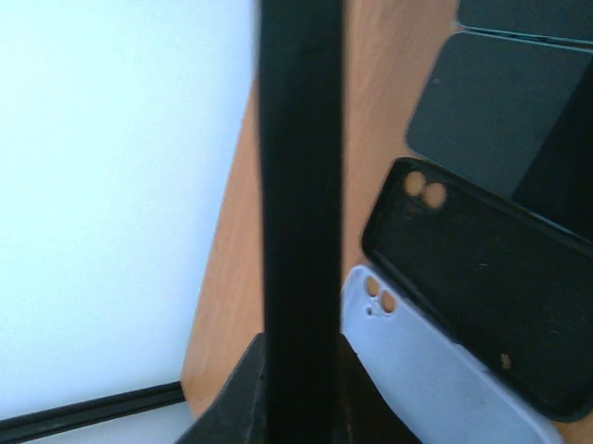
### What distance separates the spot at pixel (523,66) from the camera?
Roughly 17.3 centimetres

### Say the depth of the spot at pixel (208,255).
Roughly 58.5 centimetres

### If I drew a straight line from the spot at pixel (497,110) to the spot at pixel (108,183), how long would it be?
Roughly 43.1 centimetres

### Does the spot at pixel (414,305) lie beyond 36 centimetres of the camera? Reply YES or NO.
NO

